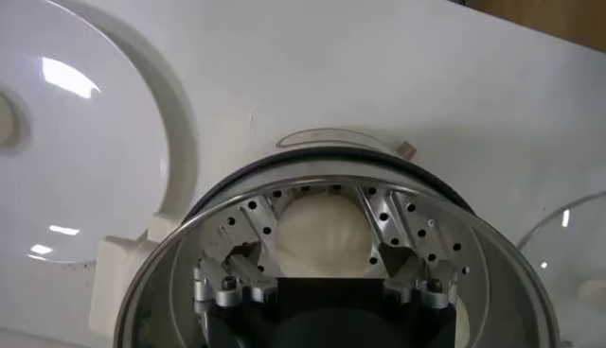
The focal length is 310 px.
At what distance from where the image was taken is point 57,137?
0.382 m

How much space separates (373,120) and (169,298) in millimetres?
287

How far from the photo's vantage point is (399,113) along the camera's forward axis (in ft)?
1.224

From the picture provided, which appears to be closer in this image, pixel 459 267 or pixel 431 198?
pixel 431 198

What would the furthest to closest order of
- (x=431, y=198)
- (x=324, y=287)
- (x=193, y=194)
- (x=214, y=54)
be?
1. (x=193, y=194)
2. (x=214, y=54)
3. (x=431, y=198)
4. (x=324, y=287)

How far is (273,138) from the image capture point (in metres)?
0.383

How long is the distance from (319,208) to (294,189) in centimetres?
2.6

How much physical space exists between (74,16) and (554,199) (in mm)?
602

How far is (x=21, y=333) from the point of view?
46.8 cm

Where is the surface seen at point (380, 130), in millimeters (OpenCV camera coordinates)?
(89, -58, 379)

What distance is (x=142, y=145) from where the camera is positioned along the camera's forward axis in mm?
376

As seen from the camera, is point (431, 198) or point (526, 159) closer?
point (431, 198)

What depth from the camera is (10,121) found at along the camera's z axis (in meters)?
0.374

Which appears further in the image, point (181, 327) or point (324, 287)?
point (181, 327)

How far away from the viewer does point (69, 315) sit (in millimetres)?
460

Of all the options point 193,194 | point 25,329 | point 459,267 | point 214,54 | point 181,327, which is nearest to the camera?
point 459,267

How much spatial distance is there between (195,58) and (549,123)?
16.74 inches

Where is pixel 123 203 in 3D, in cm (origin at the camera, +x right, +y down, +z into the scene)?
(-23.5, 3.4, 40.1)

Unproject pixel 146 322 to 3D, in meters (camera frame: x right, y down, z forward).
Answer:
(-0.123, 0.112, 0.240)

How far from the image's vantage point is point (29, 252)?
1.374 feet

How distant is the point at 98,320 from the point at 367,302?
20.7cm

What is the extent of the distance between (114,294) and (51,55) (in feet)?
0.978

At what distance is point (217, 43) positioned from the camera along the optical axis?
352 mm
